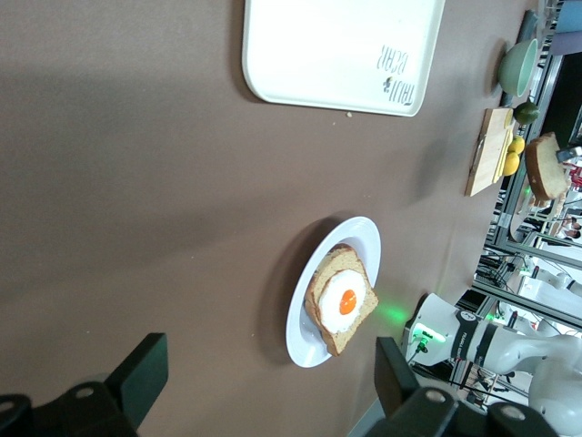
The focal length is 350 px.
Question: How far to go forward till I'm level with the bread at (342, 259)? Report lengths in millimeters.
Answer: 318 millimeters

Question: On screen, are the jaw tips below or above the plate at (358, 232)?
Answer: below

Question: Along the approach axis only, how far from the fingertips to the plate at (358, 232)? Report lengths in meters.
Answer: 0.322 meters

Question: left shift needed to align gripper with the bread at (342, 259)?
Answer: no

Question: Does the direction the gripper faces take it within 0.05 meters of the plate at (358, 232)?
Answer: no

